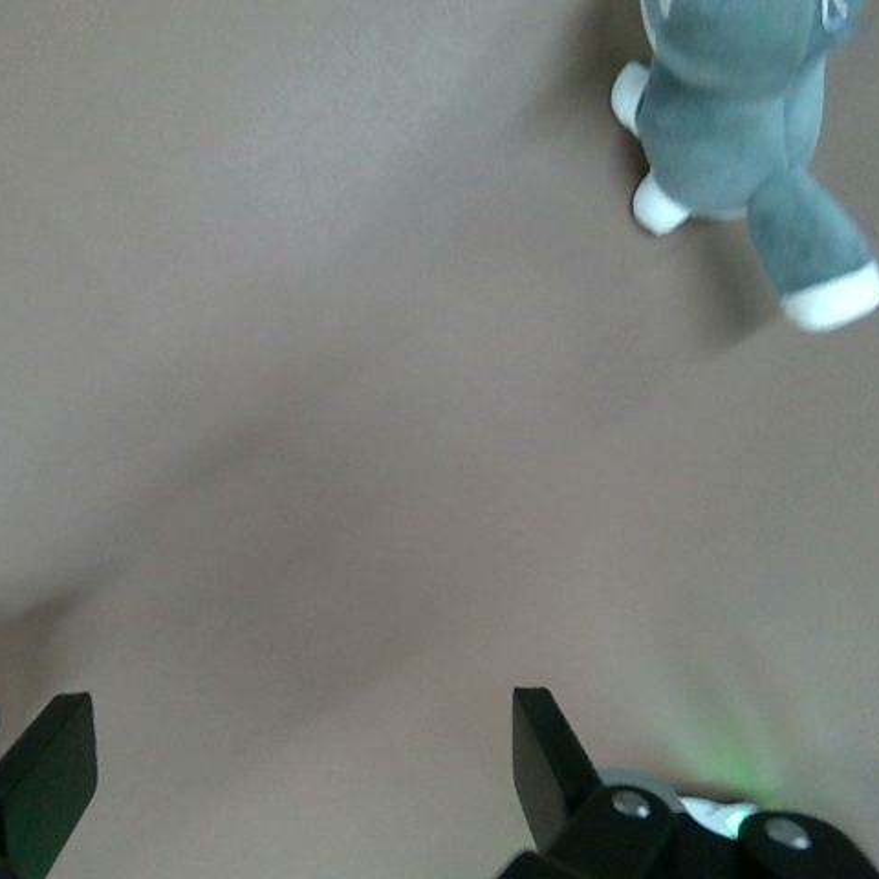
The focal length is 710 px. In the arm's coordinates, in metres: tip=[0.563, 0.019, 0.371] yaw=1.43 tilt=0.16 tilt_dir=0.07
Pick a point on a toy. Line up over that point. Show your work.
Toy: at (722, 114)
Where the gripper would land: (313, 386)
Offset right in the image ≈ 0.239 m
Offset up in the image ≈ 0.172 m
Image right, in the arm's axes = (cos(yaw), sin(yaw)) = (cos(1.43), sin(1.43)) = (0.140, 0.990)
Image up, in the arm's axes = (-sin(yaw), cos(yaw)) = (-0.990, 0.140)
Move = offset right × image right + offset up × image up = 0.239 × (0.140, 0.990) + 0.172 × (-0.990, 0.140) = (-0.137, 0.261) m
Goal = tip + move = (0.563, 0.019) + (-0.137, 0.261) = (0.426, 0.280) m
Distance to move = √((-0.137)² + 0.261²) = 0.295 m
Lined up before the move (within 0.02 m)? 0.295 ≥ 0.02, so no
